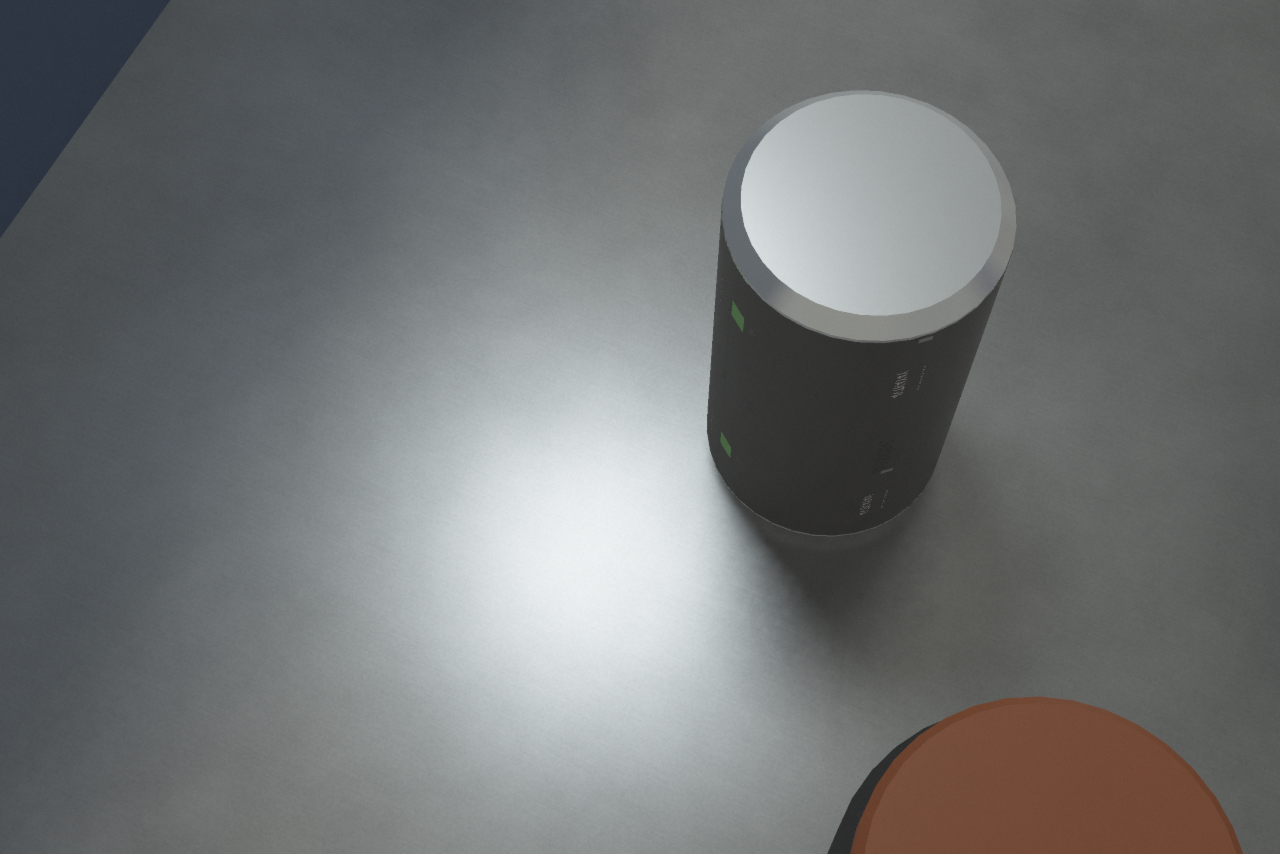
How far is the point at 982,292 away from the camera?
392mm

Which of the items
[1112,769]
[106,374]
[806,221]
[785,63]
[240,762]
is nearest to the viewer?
[1112,769]

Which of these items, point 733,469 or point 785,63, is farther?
point 785,63

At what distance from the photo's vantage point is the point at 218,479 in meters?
0.503

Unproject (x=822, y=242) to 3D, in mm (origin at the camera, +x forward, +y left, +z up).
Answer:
(394, -40, 41)

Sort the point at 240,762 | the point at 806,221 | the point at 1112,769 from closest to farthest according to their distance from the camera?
the point at 1112,769, the point at 806,221, the point at 240,762

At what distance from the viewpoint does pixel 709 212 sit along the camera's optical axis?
540 mm

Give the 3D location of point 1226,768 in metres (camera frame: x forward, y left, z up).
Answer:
(0.467, -0.153, -0.089)

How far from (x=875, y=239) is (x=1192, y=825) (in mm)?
139

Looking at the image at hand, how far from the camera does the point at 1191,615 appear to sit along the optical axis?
0.485 metres

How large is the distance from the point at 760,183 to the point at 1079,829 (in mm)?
154

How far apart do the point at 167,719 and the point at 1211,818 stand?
267 mm

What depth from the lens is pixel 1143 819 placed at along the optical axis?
0.354m

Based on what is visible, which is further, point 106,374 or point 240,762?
point 106,374

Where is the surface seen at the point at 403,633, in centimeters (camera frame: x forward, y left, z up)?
(48.4, 6.4, -5.6)

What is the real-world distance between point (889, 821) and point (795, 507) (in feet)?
0.444

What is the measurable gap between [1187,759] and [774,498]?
127mm

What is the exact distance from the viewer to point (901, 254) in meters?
0.393

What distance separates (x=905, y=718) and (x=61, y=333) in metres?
0.266

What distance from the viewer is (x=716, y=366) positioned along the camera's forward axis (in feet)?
1.491

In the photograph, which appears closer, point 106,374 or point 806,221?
point 806,221

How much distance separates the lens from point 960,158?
0.403 m

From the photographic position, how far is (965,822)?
35.3 cm
